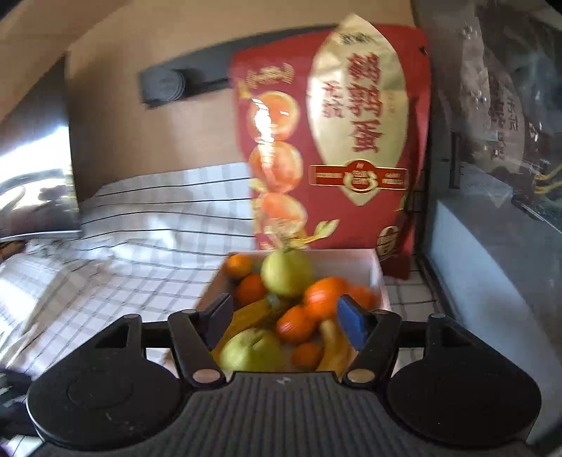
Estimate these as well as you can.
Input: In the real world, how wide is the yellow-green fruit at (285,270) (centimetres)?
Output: About 6.1 cm across.
